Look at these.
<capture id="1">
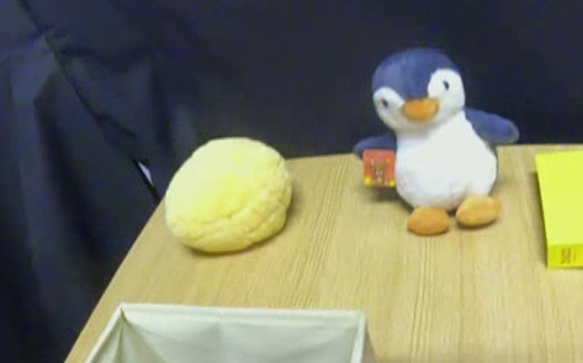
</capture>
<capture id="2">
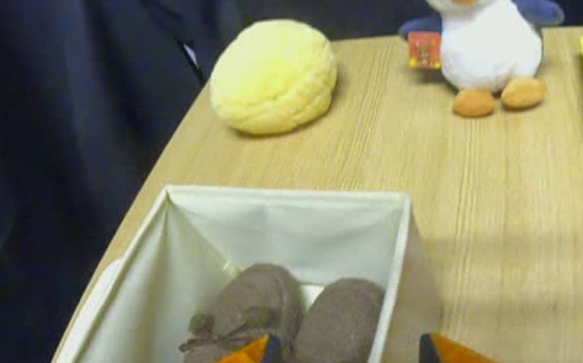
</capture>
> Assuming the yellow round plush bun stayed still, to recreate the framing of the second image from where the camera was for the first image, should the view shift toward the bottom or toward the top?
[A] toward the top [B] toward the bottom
B
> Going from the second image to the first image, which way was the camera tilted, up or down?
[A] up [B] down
A
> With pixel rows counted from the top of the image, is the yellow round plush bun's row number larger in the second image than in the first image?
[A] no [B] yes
A
